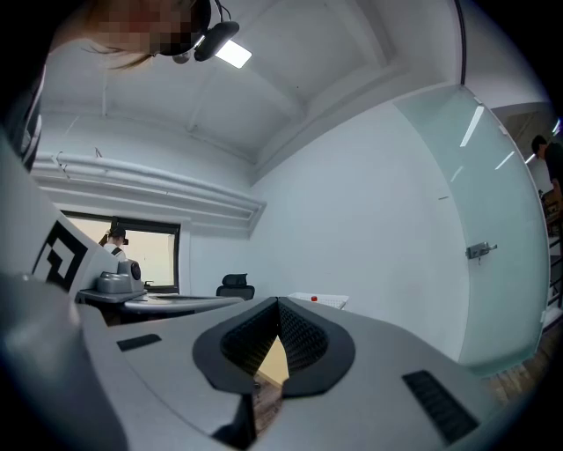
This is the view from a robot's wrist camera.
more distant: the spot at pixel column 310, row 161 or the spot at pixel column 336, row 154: the spot at pixel column 310, row 161
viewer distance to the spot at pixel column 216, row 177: 1.87 metres
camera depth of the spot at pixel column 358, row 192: 1.06 metres
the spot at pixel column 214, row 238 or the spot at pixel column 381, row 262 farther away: the spot at pixel column 214, row 238
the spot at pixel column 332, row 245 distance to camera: 1.19 metres
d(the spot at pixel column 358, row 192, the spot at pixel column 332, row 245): 0.54 metres
